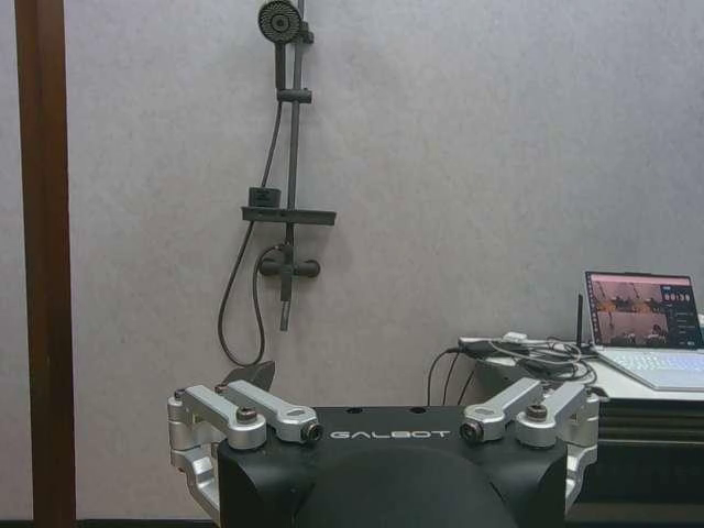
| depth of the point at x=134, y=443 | 4 ft |
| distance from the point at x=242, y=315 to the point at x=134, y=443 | 2 ft |
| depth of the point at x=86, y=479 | 4 ft |
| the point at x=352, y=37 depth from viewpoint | 4 ft |
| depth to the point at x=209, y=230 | 4 ft |
